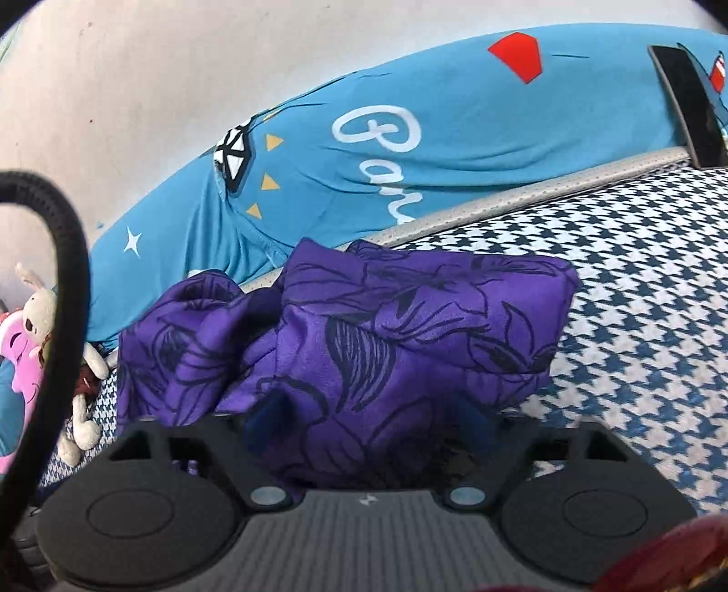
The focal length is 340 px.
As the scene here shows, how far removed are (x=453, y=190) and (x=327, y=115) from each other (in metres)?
0.146

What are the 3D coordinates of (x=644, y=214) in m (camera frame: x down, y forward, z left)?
(-0.091, 0.220, -0.249)

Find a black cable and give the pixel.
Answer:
(68, 291)

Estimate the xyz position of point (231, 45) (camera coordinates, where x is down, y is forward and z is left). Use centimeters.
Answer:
(-33.2, 29.2, 16.8)

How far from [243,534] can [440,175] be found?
12.93 inches

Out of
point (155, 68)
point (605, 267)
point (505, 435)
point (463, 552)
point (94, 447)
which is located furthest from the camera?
point (94, 447)

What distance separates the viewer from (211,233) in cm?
35.9

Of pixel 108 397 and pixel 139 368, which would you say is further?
pixel 108 397

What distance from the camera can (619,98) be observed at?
23.3 centimetres

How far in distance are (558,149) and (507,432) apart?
0.321 metres

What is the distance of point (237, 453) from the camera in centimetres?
7.0

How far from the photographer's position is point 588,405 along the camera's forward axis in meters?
0.166

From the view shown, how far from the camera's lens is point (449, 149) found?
29.5cm

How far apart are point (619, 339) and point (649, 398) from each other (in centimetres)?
4.6

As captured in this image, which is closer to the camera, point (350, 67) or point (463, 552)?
point (463, 552)

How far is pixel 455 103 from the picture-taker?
27.2 centimetres

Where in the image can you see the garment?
(409, 328)

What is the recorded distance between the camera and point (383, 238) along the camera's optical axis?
0.339 meters

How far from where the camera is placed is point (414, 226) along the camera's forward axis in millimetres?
330

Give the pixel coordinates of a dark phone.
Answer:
(686, 100)
